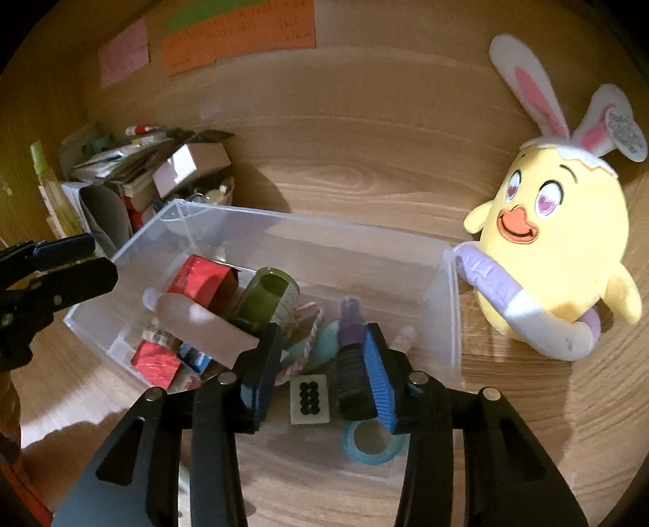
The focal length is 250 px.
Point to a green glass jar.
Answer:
(266,298)

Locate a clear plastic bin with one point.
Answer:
[364, 259]

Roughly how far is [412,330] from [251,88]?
295 mm

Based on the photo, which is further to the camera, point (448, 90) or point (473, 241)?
point (473, 241)

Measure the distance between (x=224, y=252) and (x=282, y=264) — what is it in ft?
0.222

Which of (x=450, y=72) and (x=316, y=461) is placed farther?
(x=450, y=72)

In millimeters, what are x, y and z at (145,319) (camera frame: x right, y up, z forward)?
(-170, -49, 197)

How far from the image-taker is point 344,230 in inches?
7.18

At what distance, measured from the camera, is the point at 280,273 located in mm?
190

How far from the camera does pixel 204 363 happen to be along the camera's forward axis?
0.548ft

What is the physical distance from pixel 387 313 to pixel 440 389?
0.146m

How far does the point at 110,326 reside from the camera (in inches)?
6.15

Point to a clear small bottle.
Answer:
[194, 320]

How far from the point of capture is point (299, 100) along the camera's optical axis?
222 millimetres

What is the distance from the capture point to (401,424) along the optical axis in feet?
0.207

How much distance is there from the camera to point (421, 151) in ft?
0.743

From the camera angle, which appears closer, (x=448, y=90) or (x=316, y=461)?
(x=316, y=461)

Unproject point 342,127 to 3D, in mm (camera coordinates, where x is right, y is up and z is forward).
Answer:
(23, 150, 233)

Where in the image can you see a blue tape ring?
[371, 444]

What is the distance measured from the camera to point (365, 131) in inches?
9.07

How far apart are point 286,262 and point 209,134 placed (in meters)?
0.177
